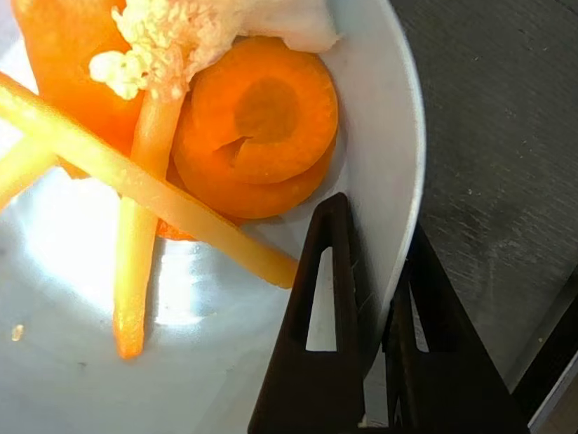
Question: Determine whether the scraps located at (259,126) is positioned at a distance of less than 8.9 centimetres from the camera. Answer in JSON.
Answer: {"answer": false}

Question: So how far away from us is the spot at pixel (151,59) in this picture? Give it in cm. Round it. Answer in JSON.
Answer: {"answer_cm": 12}

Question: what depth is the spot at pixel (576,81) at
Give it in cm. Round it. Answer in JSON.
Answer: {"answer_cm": 14}

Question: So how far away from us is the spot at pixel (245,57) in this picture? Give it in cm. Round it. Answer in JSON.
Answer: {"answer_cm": 12}

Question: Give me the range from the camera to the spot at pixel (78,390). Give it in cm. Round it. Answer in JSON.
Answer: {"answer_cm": 14}

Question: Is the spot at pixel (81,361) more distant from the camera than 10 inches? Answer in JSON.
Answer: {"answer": false}

